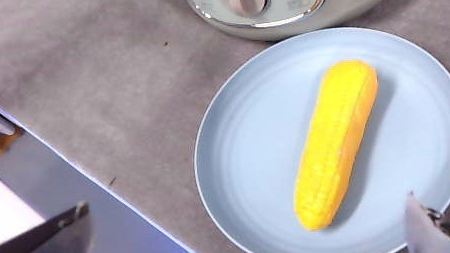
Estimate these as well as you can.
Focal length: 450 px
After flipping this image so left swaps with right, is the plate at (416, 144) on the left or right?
Left.
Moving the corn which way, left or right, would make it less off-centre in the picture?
Left.
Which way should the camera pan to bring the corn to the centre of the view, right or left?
Right.
